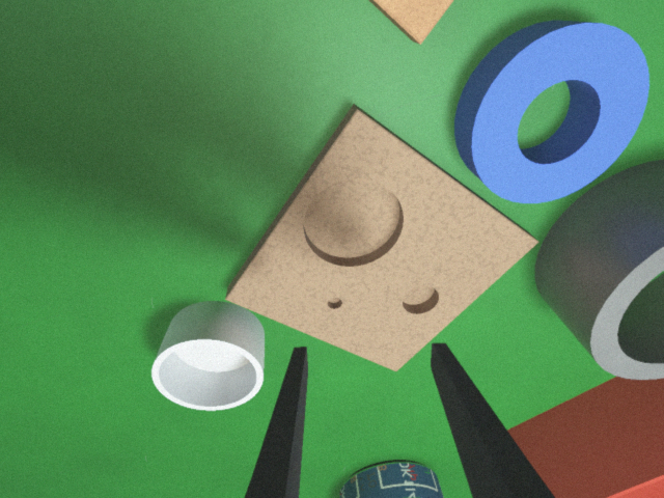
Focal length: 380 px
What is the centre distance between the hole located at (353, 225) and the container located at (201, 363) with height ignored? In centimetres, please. 10.5 cm
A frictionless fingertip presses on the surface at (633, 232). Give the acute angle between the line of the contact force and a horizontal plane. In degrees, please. 0°
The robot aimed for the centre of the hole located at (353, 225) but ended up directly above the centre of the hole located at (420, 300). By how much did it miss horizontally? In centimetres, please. 6.0 cm
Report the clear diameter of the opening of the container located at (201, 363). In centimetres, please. 4.8 cm
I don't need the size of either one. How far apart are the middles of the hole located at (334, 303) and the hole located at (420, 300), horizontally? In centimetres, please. 4.6 cm
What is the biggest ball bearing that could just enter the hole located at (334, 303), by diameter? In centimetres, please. 0.8 cm
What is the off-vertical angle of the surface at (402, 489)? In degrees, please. 0°
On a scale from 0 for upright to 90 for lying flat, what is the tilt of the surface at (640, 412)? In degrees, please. 0°
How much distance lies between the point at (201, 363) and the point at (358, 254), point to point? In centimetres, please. 11.2 cm
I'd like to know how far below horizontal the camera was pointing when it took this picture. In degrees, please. 56°
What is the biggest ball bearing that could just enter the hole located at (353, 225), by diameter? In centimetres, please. 4.6 cm
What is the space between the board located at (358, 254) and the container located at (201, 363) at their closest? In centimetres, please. 0.8 cm
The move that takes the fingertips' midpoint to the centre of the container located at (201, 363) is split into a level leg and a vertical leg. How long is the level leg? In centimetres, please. 9.0 cm
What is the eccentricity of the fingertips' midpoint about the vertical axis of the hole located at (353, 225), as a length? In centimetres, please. 2.0 cm
